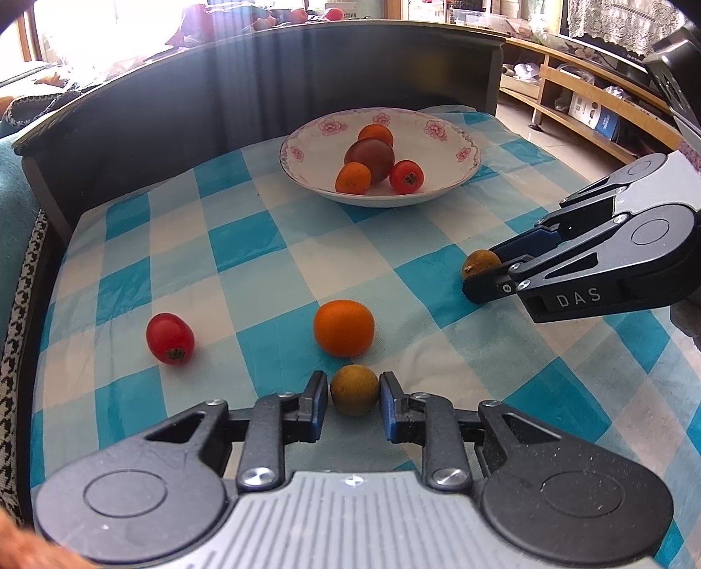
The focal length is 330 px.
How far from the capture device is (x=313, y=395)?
4.49 inches

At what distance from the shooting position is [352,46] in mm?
269

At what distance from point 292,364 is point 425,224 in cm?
14.4

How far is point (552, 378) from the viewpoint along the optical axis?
157mm

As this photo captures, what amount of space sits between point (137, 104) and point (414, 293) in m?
0.308

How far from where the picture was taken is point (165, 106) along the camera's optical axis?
0.777 ft

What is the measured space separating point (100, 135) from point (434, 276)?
1.123 ft

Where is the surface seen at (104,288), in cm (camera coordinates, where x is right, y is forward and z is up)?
(-20.2, 20.9, 1.2)

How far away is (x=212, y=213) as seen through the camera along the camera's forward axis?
26.0cm

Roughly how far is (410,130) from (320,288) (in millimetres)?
216

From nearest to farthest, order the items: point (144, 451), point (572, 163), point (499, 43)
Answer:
point (144, 451) < point (499, 43) < point (572, 163)

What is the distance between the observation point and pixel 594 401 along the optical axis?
0.471 ft

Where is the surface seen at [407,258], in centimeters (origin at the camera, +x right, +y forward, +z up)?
(3.7, 21.9, 3.0)

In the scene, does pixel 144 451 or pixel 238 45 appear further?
pixel 238 45

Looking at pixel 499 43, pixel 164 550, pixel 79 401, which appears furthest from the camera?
pixel 499 43

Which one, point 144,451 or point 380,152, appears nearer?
point 144,451

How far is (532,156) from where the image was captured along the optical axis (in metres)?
0.305

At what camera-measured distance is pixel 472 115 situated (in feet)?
1.148

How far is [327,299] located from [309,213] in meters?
0.091

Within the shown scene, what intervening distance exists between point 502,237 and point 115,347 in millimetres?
290

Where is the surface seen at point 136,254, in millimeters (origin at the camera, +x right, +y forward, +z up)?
(-185, 233, 42)

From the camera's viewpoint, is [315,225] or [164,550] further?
[315,225]

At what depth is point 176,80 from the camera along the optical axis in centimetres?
22.1
